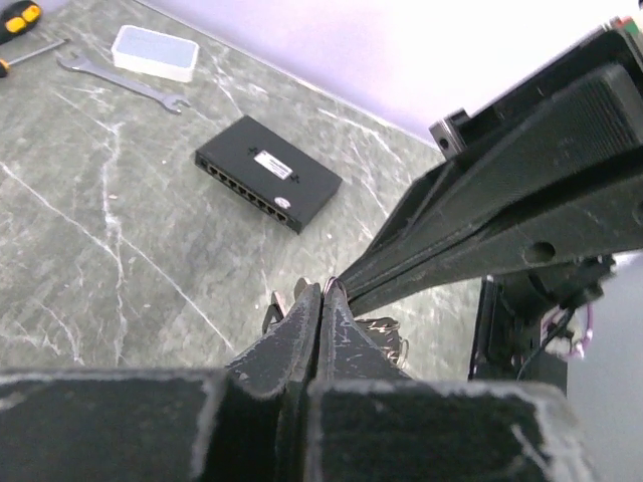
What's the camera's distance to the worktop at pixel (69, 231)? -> 45.7 centimeters.
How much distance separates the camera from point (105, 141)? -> 53.3 centimeters.
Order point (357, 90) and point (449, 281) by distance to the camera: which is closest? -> Point (449, 281).
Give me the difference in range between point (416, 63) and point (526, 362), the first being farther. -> 16.5 centimeters.
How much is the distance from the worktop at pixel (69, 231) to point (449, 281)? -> 43.2 centimeters.
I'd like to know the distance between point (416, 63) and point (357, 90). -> 11.4 centimeters.
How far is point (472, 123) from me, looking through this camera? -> 18.6 centimeters.
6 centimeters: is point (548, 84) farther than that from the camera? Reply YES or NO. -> YES.
